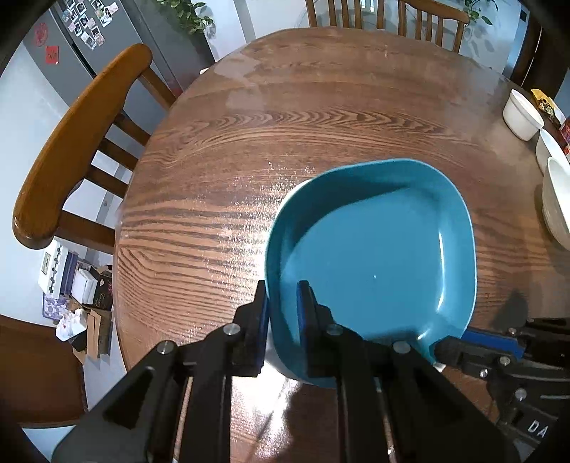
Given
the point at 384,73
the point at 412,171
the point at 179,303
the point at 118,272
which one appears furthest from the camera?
the point at 384,73

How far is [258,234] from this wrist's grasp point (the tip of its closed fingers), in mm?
63

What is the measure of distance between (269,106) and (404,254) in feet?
0.745

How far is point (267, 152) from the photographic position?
20.9 cm

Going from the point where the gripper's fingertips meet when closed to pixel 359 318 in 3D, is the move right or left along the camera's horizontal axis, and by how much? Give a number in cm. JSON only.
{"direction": "right", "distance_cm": 4.3}

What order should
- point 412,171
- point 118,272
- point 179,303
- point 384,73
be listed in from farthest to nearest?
point 384,73
point 118,272
point 179,303
point 412,171

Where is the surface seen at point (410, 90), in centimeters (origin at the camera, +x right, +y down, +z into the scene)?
(17.9, -20.5, 22.7)

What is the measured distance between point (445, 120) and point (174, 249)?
0.353m

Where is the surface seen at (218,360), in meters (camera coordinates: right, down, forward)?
(-0.021, 0.040, 0.058)

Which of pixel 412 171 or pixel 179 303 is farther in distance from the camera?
pixel 179 303

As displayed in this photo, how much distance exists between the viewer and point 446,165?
0.177 metres

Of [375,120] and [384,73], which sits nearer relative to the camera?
[375,120]

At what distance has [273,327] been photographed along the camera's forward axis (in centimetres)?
10.6

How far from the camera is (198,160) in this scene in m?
0.221

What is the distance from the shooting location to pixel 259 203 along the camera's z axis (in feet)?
0.620

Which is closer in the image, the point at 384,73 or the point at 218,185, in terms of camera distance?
the point at 218,185

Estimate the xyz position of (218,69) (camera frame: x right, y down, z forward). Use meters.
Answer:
(-0.128, -0.311, 0.314)

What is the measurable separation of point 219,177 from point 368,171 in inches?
5.88

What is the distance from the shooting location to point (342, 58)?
0.896 feet

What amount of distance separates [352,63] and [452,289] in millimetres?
349

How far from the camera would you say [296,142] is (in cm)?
20.9

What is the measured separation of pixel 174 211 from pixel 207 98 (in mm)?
199

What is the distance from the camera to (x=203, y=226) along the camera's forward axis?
0.189 m

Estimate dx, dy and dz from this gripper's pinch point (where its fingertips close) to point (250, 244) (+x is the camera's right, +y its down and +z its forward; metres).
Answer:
(-0.029, -0.025, 0.046)

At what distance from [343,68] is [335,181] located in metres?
0.276

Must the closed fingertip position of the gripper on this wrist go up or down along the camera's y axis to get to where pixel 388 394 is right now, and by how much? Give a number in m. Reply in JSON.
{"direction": "down", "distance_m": 0.017}

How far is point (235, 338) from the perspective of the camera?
7.1 centimetres
